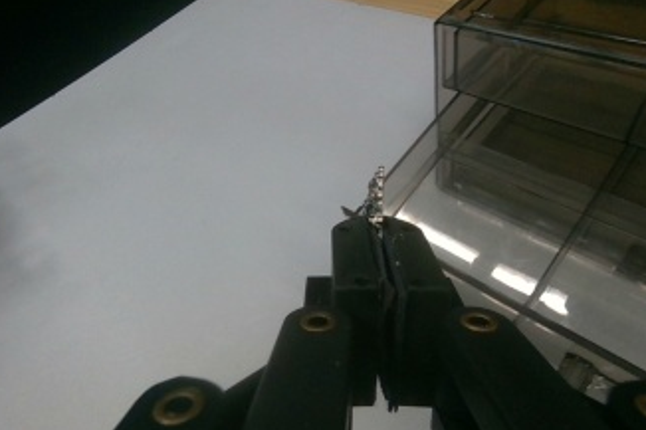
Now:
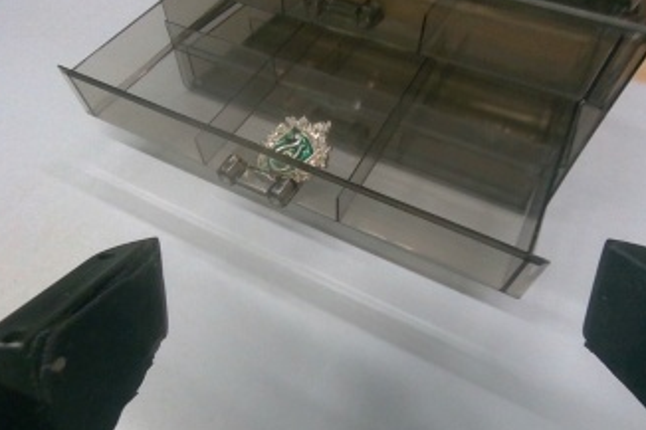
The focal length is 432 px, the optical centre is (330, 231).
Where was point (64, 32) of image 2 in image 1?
[298, 112]
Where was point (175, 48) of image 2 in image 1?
[442, 156]
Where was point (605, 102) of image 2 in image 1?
out of view
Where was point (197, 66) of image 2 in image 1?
[459, 169]
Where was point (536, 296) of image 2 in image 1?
out of view
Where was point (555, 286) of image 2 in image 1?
out of view
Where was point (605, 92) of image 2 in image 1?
out of view
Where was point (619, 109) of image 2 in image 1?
out of view
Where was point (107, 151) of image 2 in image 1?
hidden
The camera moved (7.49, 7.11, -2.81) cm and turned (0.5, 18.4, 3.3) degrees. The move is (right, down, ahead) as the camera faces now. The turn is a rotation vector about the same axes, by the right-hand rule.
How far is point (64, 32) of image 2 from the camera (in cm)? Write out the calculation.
Same point in image 1: (298, 112)
Lens distortion: small
Corrected for the turn = (298, 112) rotated by (-0.5, -18.4, -3.3) degrees = (143, 113)
Shift in y = 113 - 32 = 81 px
Pixels from centre = 113 - 231 = -118 px
Depth = (focal length * move down - pixels from centre * move ahead) / shift = (432 * 7.11 - (-118) * (-2.81)) / 81 = (3071.52 - 331.58) / 81 = 2739.94 / 81 = 33.8 cm
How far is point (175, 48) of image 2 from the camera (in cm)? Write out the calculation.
Same point in image 1: (442, 156)
Lens distortion: small
Corrected for the turn = (442, 156) rotated by (-0.5, -18.4, -3.3) degrees = (297, 160)
Shift in x = 297 - 175 = 122 px
Pixels from centre = 297 - 330 = -33 px
Depth = (focal length * move right - pixels from centre * move ahead) / shift = (432 * 7.49 - (-33) * (-2.81)) / 122 = (3235.68 - 92.73) / 122 = 3142.95 / 122 = 25.8 cm
